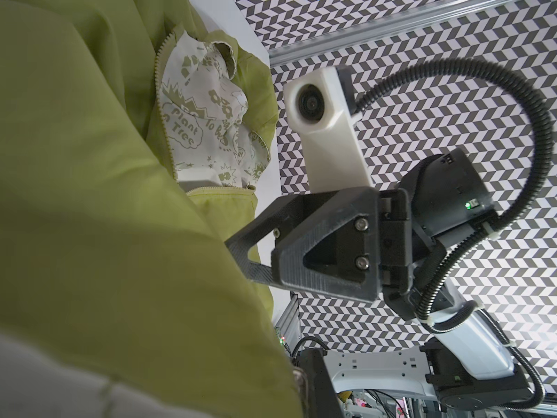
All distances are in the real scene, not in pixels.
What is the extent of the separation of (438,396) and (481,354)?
10.0 centimetres

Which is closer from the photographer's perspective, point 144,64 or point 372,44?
point 144,64

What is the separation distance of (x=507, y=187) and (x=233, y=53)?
0.701 m

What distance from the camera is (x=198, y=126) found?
249 millimetres

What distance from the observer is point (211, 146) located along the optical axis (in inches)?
10.52

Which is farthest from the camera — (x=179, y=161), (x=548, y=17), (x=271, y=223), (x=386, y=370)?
(x=548, y=17)

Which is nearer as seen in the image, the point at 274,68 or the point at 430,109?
the point at 430,109

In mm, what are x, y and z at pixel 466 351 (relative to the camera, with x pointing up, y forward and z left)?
(-170, 283, -239)

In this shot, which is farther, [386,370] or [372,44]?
[372,44]

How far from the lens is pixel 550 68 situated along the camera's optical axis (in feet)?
1.765

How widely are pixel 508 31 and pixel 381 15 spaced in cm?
29.1

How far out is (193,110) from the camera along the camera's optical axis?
0.244m

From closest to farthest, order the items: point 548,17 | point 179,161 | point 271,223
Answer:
1. point 271,223
2. point 179,161
3. point 548,17

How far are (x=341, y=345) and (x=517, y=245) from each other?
0.592m

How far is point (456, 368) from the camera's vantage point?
1.067ft

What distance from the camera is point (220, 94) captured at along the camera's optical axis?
0.919ft

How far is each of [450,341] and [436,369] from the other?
3.90 inches

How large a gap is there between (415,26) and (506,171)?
16.37 inches

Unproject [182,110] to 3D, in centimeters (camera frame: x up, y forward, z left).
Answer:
(8.7, 23.2, 9.2)

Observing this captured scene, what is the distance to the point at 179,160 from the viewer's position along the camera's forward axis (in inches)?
9.08

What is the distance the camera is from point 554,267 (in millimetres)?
560

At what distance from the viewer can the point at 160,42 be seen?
0.735ft

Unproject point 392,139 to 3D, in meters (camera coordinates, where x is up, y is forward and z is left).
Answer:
(0.182, 0.671, -0.325)
